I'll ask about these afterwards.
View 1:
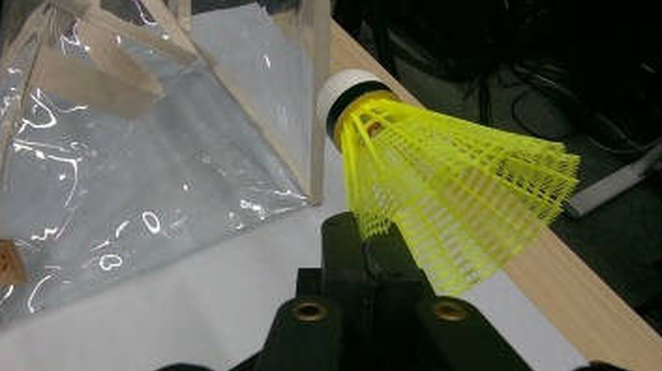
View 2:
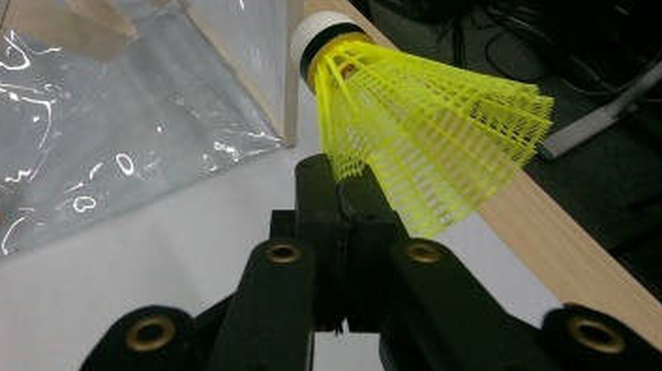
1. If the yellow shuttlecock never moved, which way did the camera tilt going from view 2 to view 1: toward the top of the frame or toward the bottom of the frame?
toward the top of the frame
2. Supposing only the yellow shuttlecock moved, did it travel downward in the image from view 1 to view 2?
no
